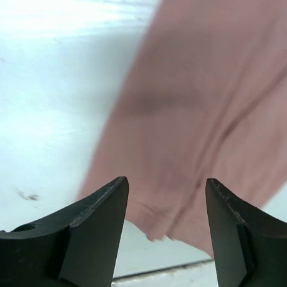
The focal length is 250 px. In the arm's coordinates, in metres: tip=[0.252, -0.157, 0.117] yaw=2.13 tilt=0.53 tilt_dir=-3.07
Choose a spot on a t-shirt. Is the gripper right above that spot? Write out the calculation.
T-shirt: at (228, 107)
Where the gripper would land: (142, 130)
Offset right in the image ≈ 0.089 m
Offset up in the image ≈ 0.018 m
Image right, in the arm's axes = (cos(yaw), sin(yaw)) = (cos(2.13), sin(2.13)) = (-0.531, 0.848)
Image up, in the arm's axes = (-sin(yaw), cos(yaw)) = (-0.848, -0.531)
Move = offset right × image right + offset up × image up = 0.089 × (-0.531, 0.848) + 0.018 × (-0.848, -0.531) = (-0.063, 0.066) m
Goal = tip + move = (0.252, -0.157) + (-0.063, 0.066) = (0.189, -0.091) m
Length of the move = √((-0.063)² + 0.066²) = 0.091 m
Lined up (within 0.02 m)? 0.091 ≥ 0.02, so no
